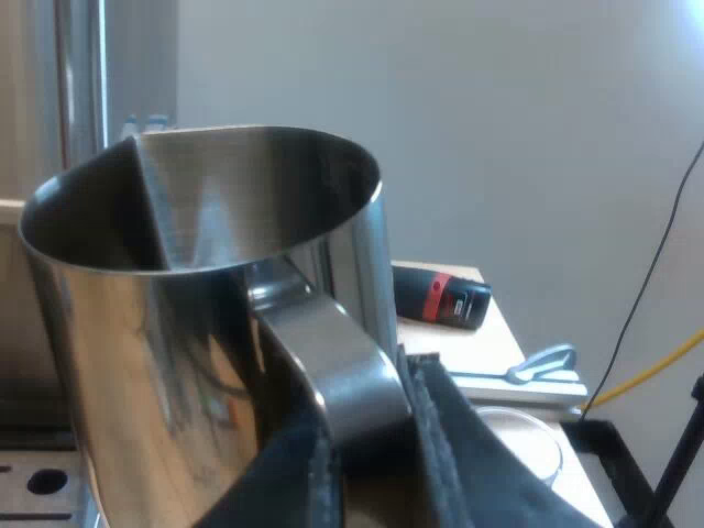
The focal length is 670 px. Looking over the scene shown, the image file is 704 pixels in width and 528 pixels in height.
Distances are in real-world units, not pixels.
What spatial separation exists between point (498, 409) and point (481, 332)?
0.139 m

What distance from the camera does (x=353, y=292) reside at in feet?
0.441

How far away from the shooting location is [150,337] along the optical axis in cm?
11.4

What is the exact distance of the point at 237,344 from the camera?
115mm

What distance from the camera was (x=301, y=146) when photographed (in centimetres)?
17.4

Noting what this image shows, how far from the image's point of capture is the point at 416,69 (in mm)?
1088

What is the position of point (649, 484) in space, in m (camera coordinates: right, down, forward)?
(0.649, 0.471, 1.529)

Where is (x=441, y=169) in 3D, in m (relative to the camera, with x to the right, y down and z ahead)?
(0.140, -0.186, 1.175)

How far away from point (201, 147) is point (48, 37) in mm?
216

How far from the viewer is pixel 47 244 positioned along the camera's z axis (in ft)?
0.481

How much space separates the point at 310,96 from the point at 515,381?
27.36 inches

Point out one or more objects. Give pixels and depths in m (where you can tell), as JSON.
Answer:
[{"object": "red band", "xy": [436, 295]}, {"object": "shiny metal mug", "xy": [209, 330], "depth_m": 0.114}]

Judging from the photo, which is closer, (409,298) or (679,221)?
(409,298)

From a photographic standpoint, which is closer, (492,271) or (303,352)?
(303,352)

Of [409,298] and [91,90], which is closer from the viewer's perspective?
[91,90]

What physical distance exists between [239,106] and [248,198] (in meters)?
0.952

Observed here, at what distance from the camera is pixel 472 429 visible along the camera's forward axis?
0.086 m

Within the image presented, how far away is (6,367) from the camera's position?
1.248 ft
